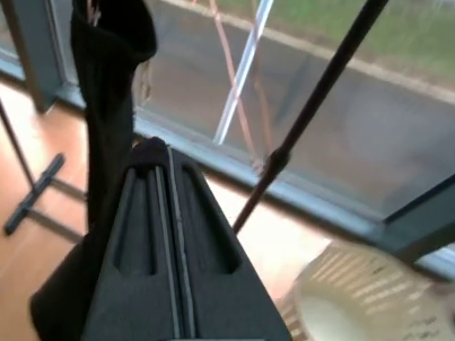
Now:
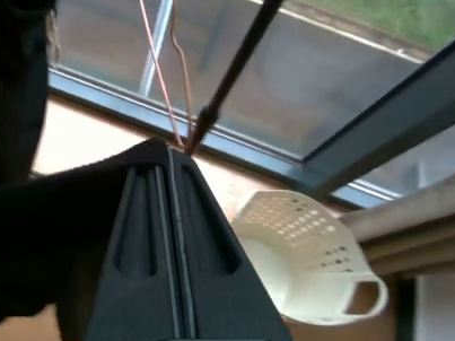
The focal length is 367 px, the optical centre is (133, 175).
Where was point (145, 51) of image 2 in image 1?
[223, 101]
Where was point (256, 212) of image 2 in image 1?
[327, 270]
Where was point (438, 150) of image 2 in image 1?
out of view
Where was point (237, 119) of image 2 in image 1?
[312, 170]
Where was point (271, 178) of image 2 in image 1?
[348, 238]
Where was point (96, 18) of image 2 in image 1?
[180, 70]
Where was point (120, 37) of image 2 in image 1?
[200, 88]
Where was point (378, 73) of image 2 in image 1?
out of view
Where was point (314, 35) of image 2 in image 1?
[399, 93]
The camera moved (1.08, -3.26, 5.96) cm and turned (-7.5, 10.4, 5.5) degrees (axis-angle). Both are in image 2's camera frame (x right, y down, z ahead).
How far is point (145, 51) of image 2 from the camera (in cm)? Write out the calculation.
Same point in image 1: (223, 101)
Lens distortion: small
Without the rotation = (223, 101) rotated by (7.5, -10.4, -5.5) degrees = (147, 47)
Disparity in y = 47 - 51 = -4 px, too small to triangulate
Estimated depth ≈ 128.5 cm
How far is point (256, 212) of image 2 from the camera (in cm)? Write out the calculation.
Same point in image 1: (327, 270)
Lens distortion: small
Without the rotation = (327, 270) rotated by (7.5, -10.4, -5.5) degrees = (251, 201)
Disparity in y = 201 - 212 = -11 px
Pixels from centre = 201 - 175 = 26 px
Depth = (focal length * move down - pixels from centre * move ahead) / disparity = (367 * (-3.26) - 26 * 5.96) / (-11) = (-1196.42 - 154.96) / (-11) = -1351.38 / (-11) = 122.9 cm
